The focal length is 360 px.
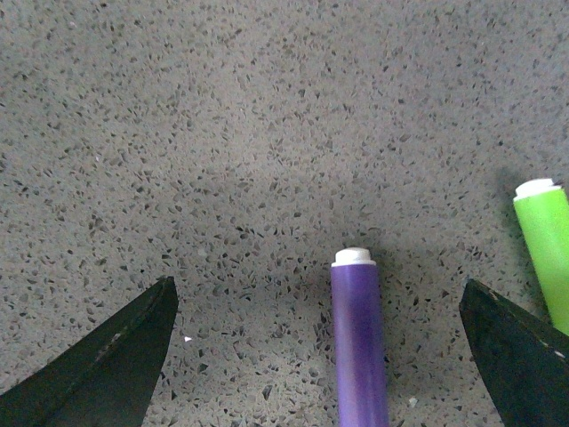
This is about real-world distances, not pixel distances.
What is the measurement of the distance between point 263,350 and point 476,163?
111mm

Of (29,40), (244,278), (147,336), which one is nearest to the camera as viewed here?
(147,336)

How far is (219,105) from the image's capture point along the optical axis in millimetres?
147

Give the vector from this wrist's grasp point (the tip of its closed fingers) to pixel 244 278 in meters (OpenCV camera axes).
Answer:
(-0.024, 0.001, 0.028)

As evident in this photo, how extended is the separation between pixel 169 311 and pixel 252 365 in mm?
43

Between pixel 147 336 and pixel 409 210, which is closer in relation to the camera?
pixel 147 336

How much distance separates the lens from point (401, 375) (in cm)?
12.3

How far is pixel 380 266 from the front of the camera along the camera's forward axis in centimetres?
13.2

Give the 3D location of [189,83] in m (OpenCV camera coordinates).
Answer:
(-0.040, -0.057, 0.149)

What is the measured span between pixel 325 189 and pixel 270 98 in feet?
0.15

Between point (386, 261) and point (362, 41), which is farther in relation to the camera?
point (362, 41)

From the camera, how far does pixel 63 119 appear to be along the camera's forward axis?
0.470ft

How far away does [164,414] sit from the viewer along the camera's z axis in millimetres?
118

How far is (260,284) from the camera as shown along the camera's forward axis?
0.13 meters

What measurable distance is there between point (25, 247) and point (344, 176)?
0.12 m

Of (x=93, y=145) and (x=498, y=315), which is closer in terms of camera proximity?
(x=498, y=315)

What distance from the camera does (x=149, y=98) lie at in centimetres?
14.7

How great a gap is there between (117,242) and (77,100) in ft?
0.21

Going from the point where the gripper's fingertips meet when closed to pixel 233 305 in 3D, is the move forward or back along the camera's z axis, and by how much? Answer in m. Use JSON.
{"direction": "forward", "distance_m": 0.026}

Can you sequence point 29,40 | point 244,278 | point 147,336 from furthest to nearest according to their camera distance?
point 29,40 > point 244,278 > point 147,336

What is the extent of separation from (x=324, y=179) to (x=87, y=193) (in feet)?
0.30

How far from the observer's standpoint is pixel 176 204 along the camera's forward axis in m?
0.14

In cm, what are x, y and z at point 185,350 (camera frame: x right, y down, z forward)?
(-3.5, 4.6, 12.3)

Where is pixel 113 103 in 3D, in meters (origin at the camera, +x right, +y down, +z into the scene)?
(-0.071, -0.048, 0.146)

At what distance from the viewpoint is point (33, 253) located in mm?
130

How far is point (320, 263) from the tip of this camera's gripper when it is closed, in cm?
3.1

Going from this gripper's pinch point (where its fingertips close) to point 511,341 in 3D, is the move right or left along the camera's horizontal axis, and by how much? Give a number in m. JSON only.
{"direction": "right", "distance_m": 0.042}
